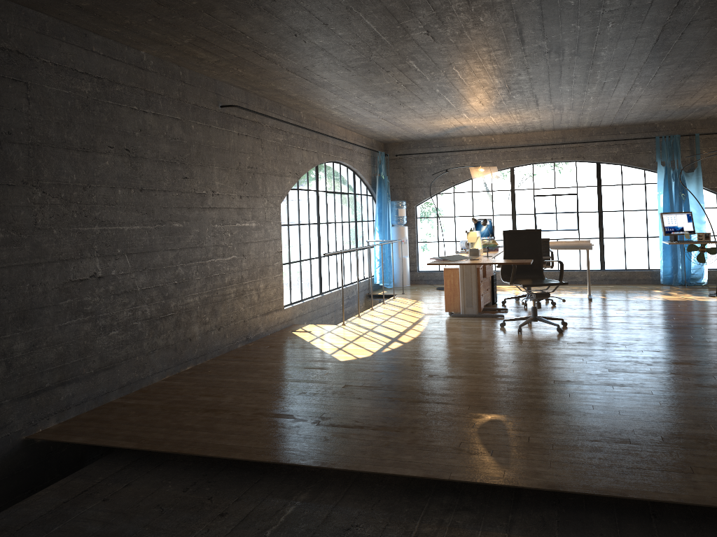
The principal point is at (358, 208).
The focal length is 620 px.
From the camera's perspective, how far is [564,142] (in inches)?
397

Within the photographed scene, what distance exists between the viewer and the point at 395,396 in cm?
411

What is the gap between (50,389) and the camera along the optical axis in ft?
12.3

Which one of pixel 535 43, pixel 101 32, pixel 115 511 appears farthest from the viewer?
pixel 535 43

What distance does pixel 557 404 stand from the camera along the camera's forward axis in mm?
3808

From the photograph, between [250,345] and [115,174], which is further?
[250,345]

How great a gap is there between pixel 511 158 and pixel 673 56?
4.95 metres

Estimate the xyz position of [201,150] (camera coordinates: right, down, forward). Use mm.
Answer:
(-1375, -507, 5407)

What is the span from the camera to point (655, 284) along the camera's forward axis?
31.6ft

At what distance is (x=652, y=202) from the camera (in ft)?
63.9

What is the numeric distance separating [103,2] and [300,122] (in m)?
3.96

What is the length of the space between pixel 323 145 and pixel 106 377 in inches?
182

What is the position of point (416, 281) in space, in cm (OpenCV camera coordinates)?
(102, 128, 1083)

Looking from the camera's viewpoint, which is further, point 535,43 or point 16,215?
point 535,43

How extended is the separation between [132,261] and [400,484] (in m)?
2.59

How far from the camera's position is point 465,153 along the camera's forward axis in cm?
1057

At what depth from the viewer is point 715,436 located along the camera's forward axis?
3.18 meters

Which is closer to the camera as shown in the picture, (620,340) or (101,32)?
(101,32)

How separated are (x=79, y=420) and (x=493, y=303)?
5471 mm

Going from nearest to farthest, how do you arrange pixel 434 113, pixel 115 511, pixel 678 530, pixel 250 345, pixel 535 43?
pixel 678 530 → pixel 115 511 → pixel 535 43 → pixel 250 345 → pixel 434 113

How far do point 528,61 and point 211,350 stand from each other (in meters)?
3.77

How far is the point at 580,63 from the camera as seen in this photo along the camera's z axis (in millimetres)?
5576

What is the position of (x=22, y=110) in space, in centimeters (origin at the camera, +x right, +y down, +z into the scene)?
(-197, -57, 362)
